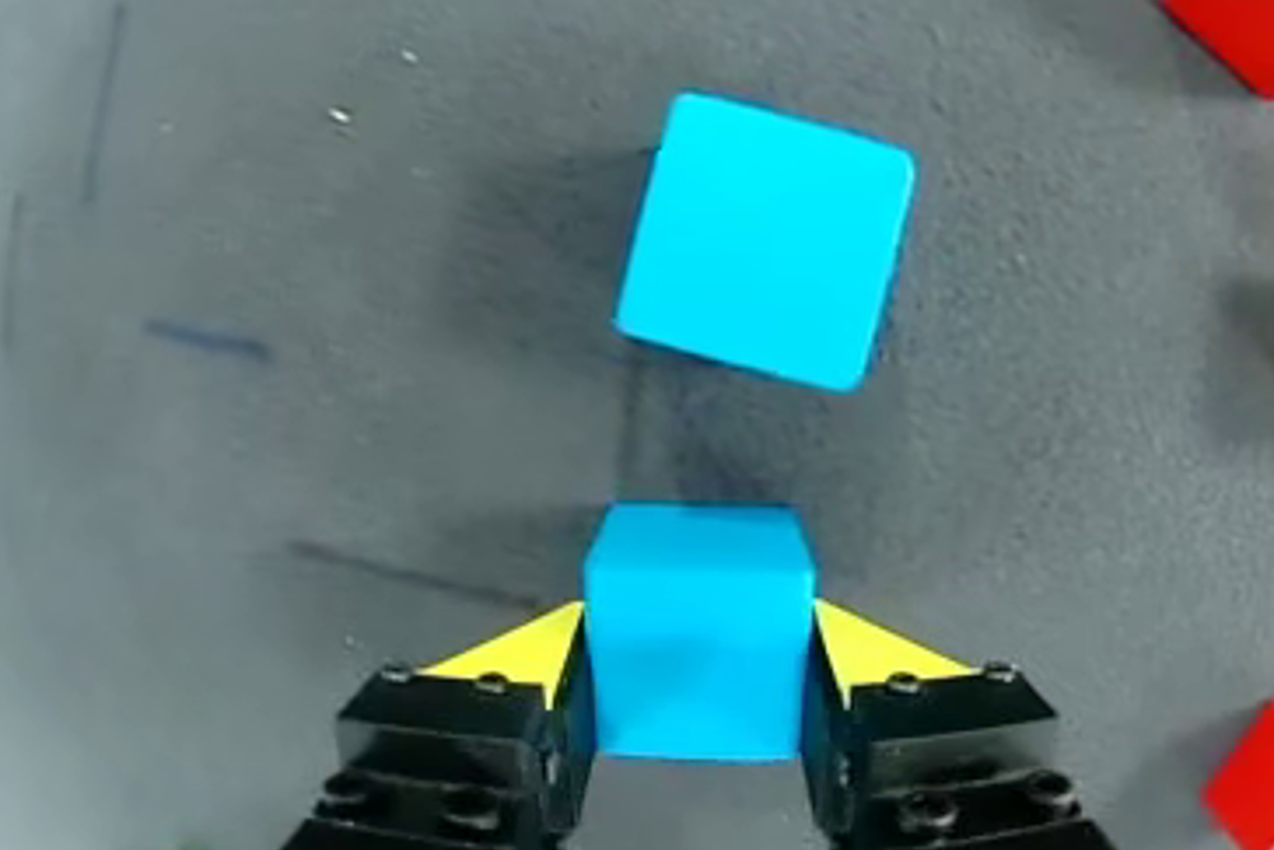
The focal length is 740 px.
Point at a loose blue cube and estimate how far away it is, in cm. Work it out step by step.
Location: (764, 236)
Edge pixels: (643, 209), (893, 276)
Size in pixels = sqrt((893 - 643)^2 + (276 - 209)^2) = 259 px
True size ≈ 3.0 cm
Depth = focal length * true size / size in pixels = 740 * 3.0 / 259 = 8.6 cm
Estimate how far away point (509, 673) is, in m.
0.08
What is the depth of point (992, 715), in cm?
6.8
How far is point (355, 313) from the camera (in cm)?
12.0
